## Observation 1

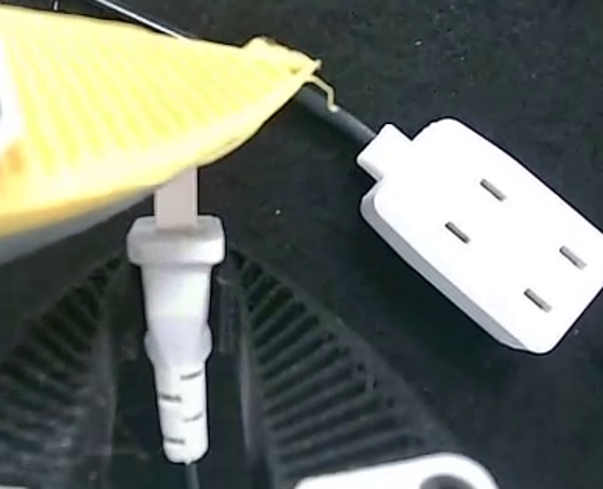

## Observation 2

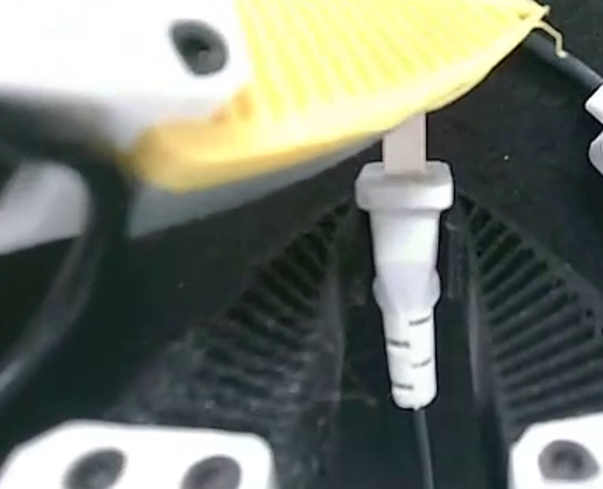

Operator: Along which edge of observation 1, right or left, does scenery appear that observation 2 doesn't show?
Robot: right
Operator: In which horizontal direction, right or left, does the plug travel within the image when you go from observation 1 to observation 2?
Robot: right
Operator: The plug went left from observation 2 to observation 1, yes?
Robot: yes
